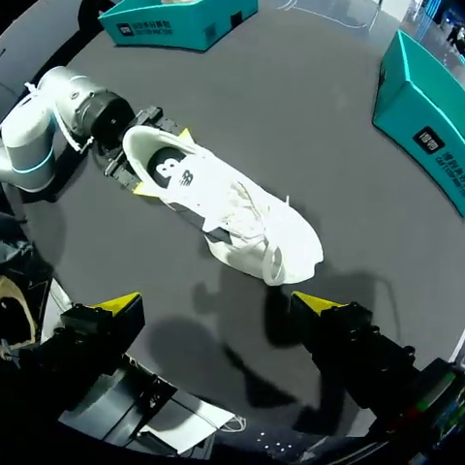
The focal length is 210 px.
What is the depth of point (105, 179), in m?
0.347
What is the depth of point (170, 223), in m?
0.315
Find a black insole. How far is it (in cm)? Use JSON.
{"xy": [161, 165], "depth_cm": 28.3}
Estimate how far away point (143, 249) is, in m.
0.317
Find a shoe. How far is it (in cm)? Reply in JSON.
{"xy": [254, 232], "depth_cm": 20.4}
